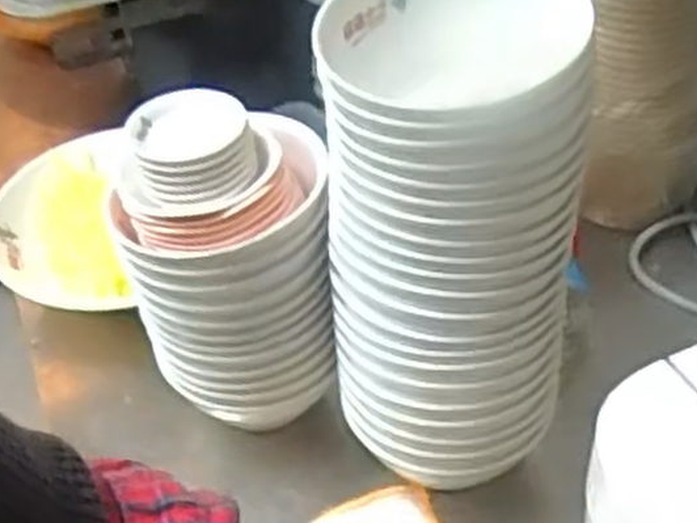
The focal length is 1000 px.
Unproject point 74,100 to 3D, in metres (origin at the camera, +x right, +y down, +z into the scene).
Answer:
(-0.338, -0.198, 1.214)

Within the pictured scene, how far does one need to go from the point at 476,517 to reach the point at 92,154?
0.47 meters

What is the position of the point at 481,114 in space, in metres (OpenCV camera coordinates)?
(0.063, -0.070, 0.479)

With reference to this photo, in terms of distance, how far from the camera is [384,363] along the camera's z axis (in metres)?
0.61

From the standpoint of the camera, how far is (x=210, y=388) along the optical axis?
0.69 metres

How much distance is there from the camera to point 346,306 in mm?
605

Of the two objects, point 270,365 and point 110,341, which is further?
point 110,341

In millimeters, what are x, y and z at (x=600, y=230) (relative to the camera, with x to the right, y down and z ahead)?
(227, -29, 920)

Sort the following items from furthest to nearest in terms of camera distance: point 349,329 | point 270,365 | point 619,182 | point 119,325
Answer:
point 619,182 → point 119,325 → point 270,365 → point 349,329

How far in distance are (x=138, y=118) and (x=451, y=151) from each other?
0.23 metres

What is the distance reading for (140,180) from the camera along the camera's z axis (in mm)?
605

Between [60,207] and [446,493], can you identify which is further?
[60,207]

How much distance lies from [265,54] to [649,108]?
37.0 cm

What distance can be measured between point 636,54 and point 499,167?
1.075ft

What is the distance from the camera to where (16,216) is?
883mm

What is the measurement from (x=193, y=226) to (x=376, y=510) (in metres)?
0.25

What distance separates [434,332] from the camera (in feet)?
1.89

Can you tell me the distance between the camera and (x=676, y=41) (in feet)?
2.50

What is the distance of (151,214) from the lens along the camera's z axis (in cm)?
60.0

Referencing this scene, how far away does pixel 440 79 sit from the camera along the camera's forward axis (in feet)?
2.08

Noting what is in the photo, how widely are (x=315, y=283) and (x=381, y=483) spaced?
0.16 meters

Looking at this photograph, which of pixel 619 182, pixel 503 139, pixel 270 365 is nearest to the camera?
pixel 503 139

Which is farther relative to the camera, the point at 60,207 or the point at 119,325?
the point at 60,207
